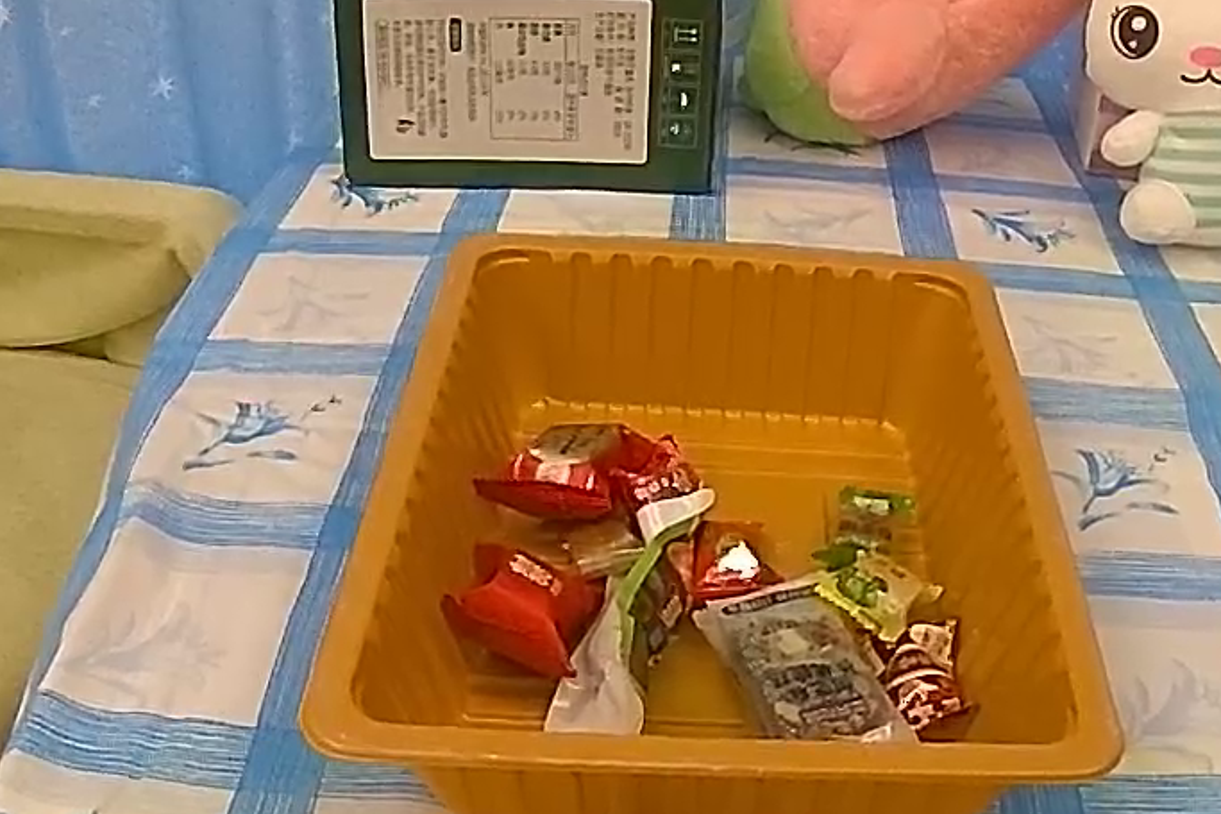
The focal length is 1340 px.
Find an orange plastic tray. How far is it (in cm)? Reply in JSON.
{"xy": [724, 310], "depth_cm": 52.9}
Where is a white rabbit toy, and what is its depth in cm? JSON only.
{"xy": [1207, 77], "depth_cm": 63.1}
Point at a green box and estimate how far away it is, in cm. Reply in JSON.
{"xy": [528, 42], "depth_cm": 64.3}
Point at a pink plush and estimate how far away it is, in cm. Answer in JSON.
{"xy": [921, 6], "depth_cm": 69.4}
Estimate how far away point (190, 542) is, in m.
0.47
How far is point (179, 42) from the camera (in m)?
1.14
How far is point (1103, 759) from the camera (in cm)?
33.7
